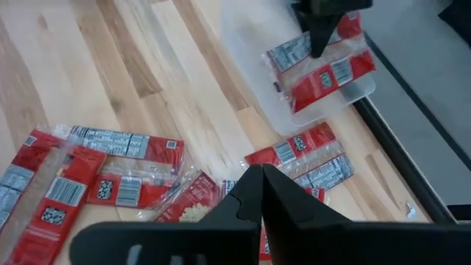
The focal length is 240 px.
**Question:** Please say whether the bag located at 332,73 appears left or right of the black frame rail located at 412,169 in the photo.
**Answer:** Left

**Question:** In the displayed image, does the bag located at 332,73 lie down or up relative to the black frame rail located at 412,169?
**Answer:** Up

